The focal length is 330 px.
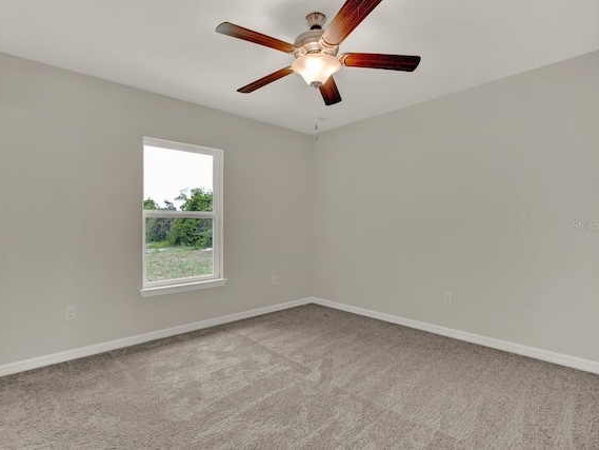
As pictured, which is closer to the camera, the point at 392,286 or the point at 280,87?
the point at 280,87

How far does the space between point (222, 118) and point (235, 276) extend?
1830mm

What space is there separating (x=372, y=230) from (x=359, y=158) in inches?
36.2

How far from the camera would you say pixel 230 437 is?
176 cm

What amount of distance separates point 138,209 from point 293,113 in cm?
199

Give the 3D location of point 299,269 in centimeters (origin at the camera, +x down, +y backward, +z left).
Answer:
(62, -464, 1)

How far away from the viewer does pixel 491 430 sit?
6.17 ft

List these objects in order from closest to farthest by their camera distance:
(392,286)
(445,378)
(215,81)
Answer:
1. (445,378)
2. (215,81)
3. (392,286)

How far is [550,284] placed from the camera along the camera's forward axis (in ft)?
9.26

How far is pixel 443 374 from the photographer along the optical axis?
101 inches

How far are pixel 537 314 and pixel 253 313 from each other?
2848 millimetres

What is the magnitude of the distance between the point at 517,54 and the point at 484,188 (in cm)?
112

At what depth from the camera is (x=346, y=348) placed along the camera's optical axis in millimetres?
3062

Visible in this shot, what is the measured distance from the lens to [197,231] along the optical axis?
11.9ft

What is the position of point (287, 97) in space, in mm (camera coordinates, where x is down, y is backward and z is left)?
(-1289, -3361, 123)

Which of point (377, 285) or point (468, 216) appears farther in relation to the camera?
point (377, 285)

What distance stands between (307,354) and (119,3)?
113 inches

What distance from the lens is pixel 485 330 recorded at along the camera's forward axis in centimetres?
318

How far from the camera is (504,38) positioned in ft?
7.81

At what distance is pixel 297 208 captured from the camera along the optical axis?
4.60 meters

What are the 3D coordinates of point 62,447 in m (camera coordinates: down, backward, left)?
(1.13, -1.65, 1.21)

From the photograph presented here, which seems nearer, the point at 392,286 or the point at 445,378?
the point at 445,378

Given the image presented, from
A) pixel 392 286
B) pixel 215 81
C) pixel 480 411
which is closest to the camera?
pixel 480 411
